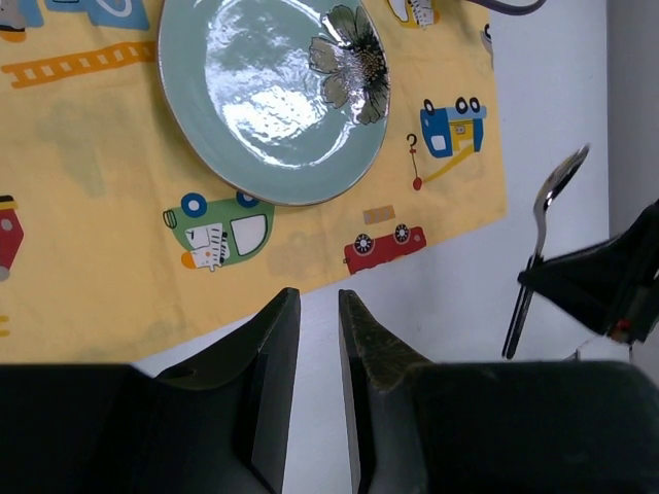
the cloth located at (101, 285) distance along gripper axis - 0.068 m
the plate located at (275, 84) distance from viewpoint - 0.315 m
side offset from the jaws to the plate - 0.038 m left
